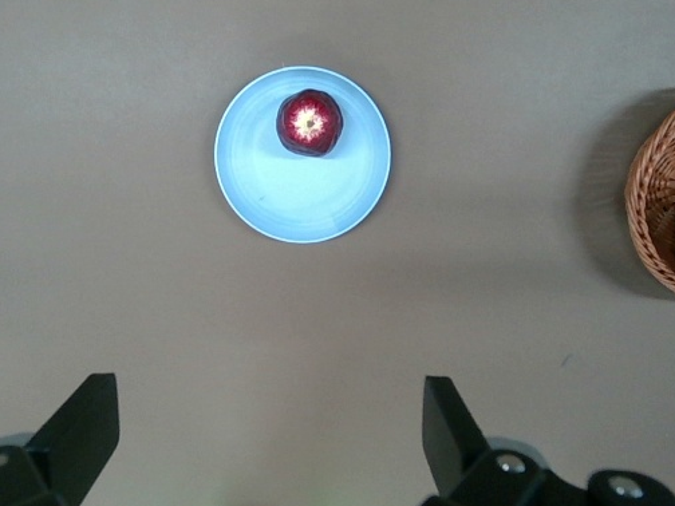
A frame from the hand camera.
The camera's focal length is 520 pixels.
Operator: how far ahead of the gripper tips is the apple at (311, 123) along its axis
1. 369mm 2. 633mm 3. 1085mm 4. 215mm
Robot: 1.
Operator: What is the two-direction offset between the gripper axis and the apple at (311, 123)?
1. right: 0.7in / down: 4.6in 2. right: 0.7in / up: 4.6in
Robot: 2.
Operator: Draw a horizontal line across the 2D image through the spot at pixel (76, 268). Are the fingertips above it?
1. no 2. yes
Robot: 1.
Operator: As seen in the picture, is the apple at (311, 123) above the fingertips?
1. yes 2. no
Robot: 1.
